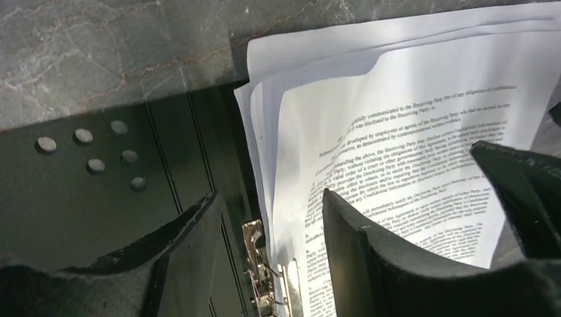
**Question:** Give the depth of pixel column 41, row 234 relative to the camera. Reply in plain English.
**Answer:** Roughly 15.3 cm from the viewpoint.

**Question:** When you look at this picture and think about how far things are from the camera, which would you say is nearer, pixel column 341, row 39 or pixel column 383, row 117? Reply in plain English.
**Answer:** Pixel column 341, row 39, I think.

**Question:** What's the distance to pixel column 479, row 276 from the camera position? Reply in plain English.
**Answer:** It's roughly 4.1 cm from the lens.

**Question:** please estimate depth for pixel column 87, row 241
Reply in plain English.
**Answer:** Depth: 16.3 cm.

